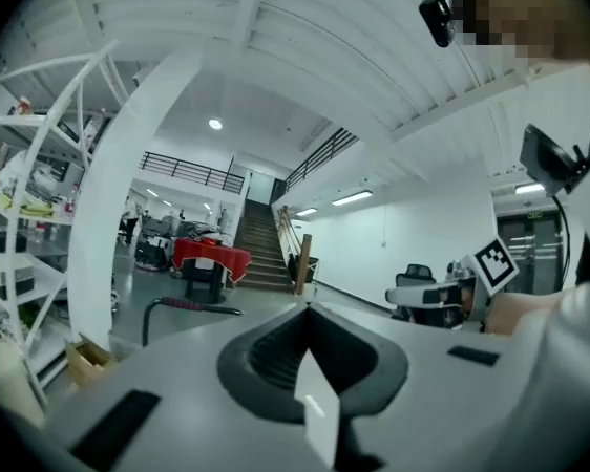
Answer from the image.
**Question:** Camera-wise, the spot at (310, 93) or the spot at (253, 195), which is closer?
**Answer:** spot at (310, 93)

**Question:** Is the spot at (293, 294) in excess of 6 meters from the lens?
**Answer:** No

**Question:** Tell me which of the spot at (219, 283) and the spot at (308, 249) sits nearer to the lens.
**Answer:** spot at (219, 283)

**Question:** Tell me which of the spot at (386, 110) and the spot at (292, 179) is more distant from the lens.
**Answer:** spot at (292, 179)

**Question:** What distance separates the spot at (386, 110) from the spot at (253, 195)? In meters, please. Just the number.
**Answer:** 6.68

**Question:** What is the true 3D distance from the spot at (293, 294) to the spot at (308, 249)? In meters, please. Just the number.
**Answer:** 1.00

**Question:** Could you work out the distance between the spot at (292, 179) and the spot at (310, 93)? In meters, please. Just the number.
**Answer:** 4.73

